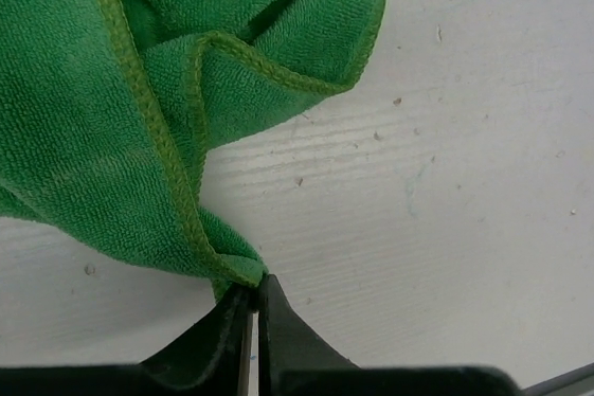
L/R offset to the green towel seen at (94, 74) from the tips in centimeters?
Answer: Roughly 4.4 cm left for the green towel.
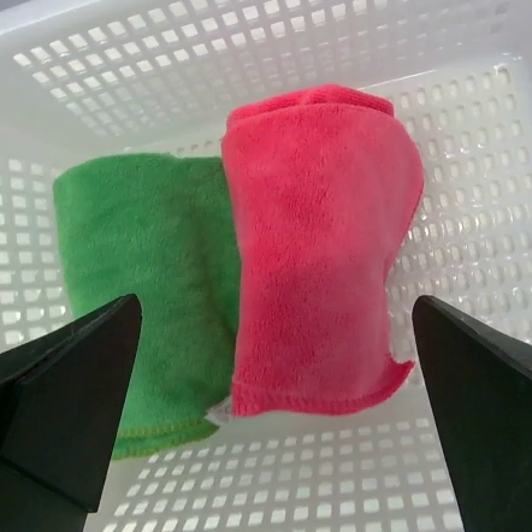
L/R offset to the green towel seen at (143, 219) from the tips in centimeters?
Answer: Roughly 6.7 cm left for the green towel.
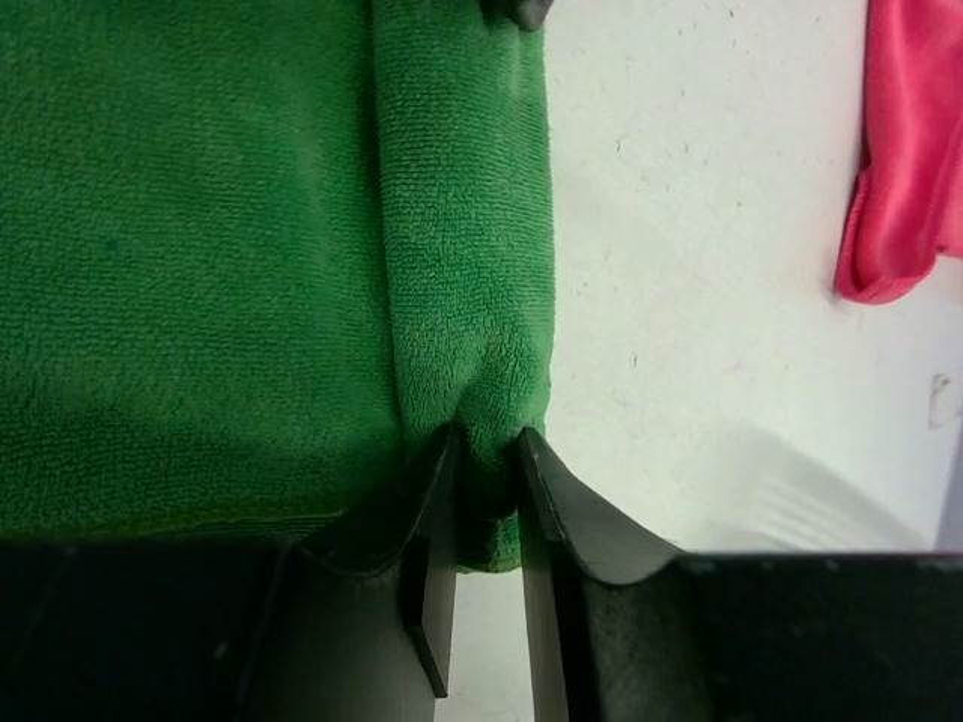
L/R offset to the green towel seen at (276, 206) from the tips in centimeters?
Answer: Roughly 4.1 cm left for the green towel seen at (276, 206).
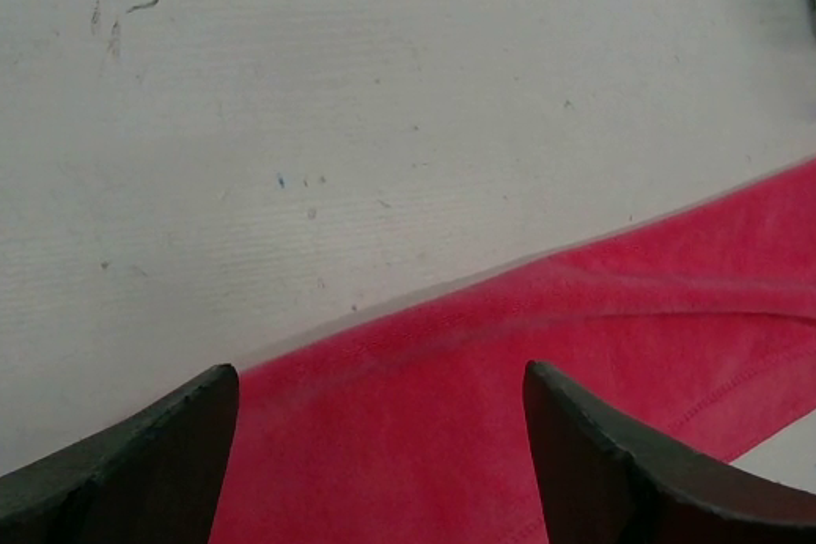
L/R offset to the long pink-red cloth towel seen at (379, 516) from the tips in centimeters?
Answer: Roughly 0.7 cm left for the long pink-red cloth towel.
